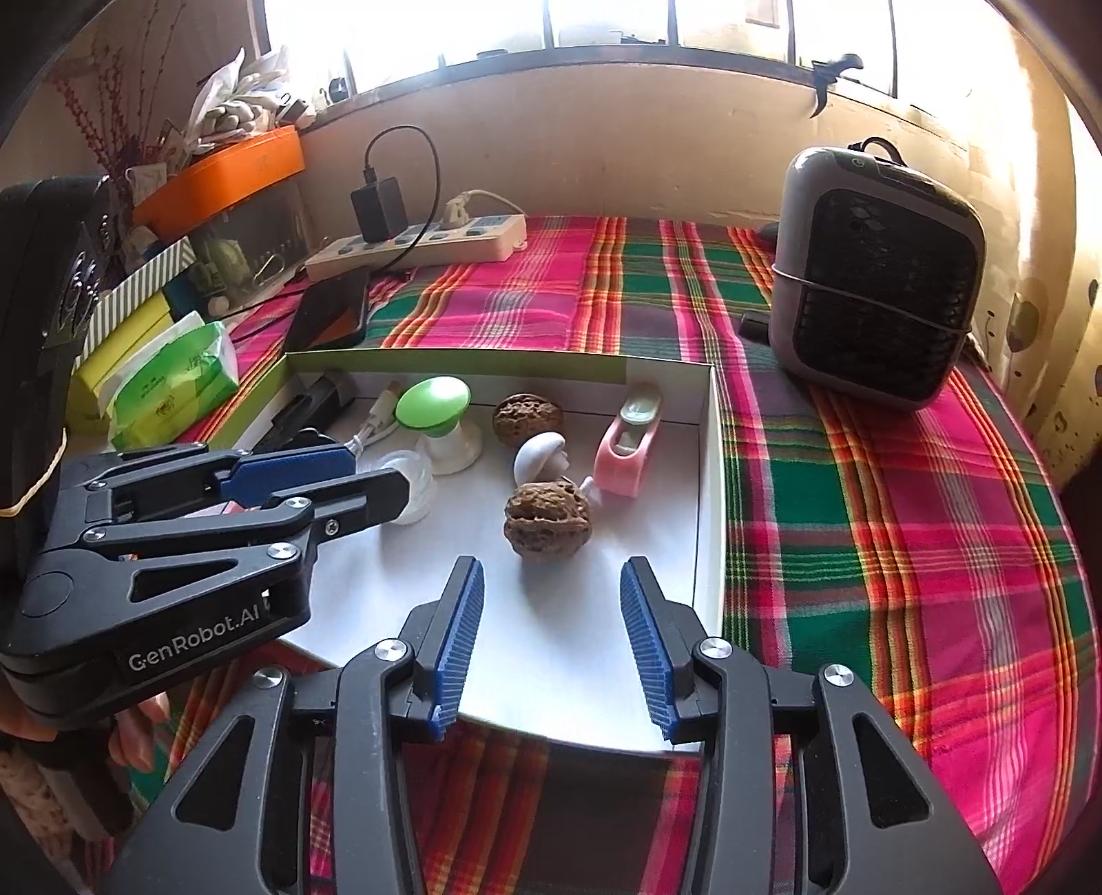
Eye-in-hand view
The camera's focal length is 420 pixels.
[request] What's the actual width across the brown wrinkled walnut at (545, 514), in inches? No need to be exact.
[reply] Just about 1 inch.
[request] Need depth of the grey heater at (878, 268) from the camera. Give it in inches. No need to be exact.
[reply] Roughly 5 inches from the viewpoint.
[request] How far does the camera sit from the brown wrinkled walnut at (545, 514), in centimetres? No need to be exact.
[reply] Depth: 14 centimetres.
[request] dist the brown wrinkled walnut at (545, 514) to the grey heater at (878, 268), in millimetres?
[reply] 188 millimetres or so.
